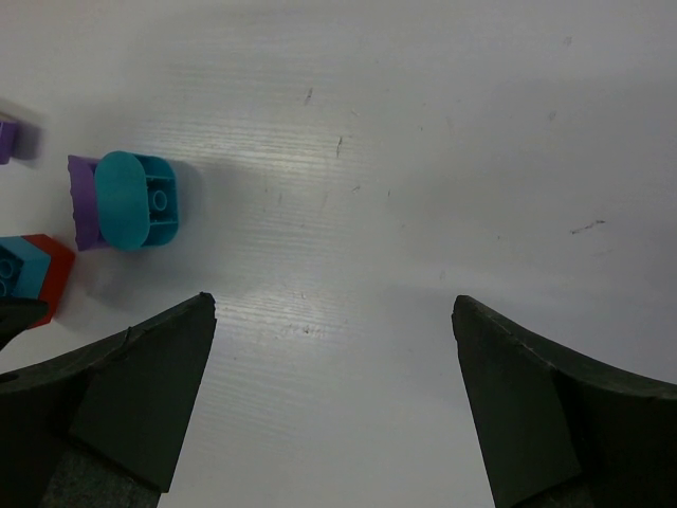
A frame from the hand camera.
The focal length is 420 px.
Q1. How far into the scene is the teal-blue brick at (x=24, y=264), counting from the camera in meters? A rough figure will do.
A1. 0.28

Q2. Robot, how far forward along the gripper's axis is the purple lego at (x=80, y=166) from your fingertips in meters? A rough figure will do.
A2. 0.13

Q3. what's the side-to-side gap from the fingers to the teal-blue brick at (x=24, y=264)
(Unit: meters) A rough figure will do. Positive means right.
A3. -0.21

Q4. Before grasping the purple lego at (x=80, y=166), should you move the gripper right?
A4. no

